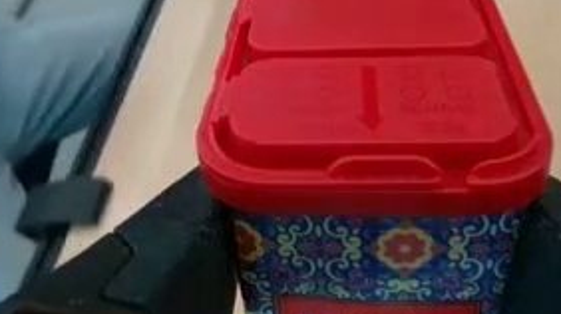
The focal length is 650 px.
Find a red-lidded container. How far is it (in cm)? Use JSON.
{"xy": [374, 142], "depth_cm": 7.8}
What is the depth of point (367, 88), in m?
0.087
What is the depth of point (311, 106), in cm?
8.4
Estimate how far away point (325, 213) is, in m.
0.081
